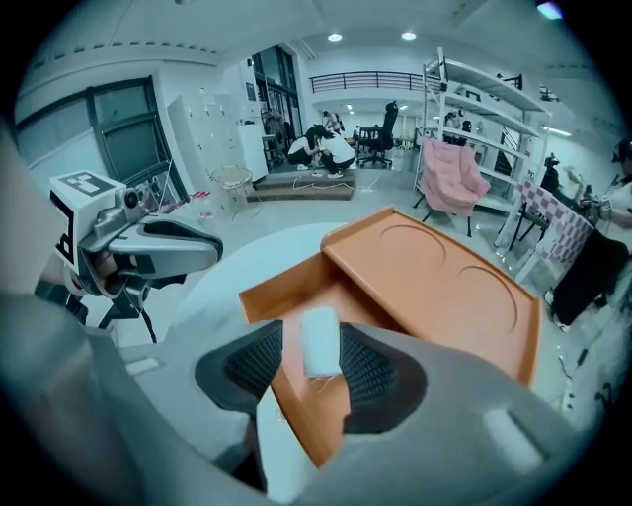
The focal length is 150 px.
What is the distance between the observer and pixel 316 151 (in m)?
2.45

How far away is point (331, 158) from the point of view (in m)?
2.05

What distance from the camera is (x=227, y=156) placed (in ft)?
6.47

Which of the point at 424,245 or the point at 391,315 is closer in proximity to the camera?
the point at 391,315

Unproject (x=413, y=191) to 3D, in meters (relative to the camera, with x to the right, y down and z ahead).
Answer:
(1.663, -0.974, 2.106)

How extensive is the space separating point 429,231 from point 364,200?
2.04 m

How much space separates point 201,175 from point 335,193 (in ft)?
6.35

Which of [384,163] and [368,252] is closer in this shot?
[368,252]

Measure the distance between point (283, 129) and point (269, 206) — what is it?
286.1cm

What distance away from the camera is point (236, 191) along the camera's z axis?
7.600ft

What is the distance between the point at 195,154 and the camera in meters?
1.51

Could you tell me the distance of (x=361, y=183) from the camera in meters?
2.36

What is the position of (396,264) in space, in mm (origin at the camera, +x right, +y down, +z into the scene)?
(89, 15, 146)

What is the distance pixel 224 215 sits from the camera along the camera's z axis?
7.164ft

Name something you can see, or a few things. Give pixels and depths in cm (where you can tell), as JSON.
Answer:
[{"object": "open orange box", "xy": [287, 288], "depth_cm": 18.8}, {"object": "white cylinder", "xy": [318, 341]}]

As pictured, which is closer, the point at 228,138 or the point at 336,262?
the point at 336,262

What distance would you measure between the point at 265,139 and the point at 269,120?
0.95m

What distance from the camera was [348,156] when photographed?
1955 mm
